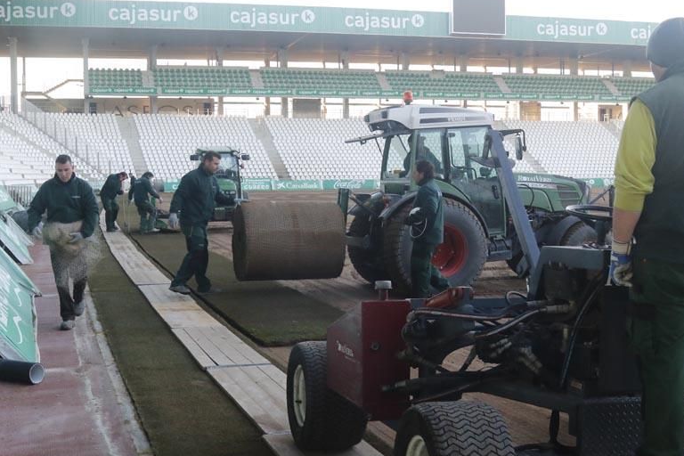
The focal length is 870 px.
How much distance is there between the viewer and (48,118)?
141 feet

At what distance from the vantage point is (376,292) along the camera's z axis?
10.2 metres

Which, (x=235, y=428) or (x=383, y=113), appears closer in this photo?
(x=235, y=428)

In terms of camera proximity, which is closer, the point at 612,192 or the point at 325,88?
the point at 612,192

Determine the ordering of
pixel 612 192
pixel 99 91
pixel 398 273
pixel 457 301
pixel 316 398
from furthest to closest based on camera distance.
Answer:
pixel 99 91
pixel 398 273
pixel 612 192
pixel 316 398
pixel 457 301

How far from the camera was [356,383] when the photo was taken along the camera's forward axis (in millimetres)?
3956

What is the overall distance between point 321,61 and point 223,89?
909 cm

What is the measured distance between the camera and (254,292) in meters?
10.5

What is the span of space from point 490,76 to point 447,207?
147 feet

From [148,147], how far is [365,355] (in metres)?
40.6

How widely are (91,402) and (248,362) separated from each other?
1353mm

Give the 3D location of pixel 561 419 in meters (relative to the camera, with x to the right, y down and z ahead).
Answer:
(1.30, 1.14, 5.17)

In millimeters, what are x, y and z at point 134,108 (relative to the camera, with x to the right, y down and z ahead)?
(-12740, -7344, 53588)

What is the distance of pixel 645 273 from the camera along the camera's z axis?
3.03 metres

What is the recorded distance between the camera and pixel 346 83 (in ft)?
167

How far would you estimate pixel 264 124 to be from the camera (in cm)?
4869

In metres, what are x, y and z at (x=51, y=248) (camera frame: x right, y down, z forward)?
(-2.84, 0.20, 8.57)

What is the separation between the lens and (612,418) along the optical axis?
3214 millimetres

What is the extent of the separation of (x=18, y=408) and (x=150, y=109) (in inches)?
1887

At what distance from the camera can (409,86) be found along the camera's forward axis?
51252mm

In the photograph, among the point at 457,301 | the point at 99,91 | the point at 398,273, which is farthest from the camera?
the point at 99,91

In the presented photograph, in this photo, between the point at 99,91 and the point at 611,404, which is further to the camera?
the point at 99,91

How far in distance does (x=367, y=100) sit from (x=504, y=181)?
45.4 meters
